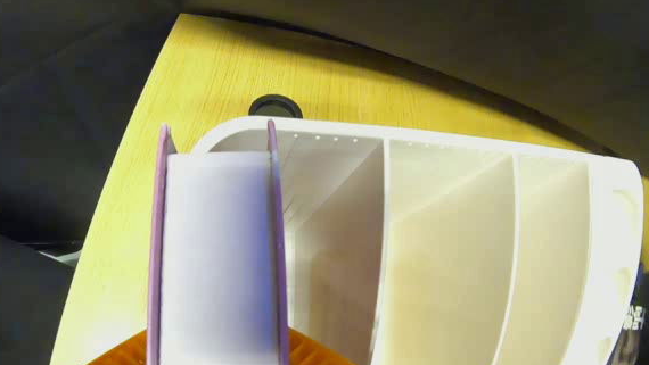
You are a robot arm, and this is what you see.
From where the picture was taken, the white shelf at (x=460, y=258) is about 8.9 inches away.
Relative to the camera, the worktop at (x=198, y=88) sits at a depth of 13.9 inches.
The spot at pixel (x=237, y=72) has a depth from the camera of 14.6 inches.
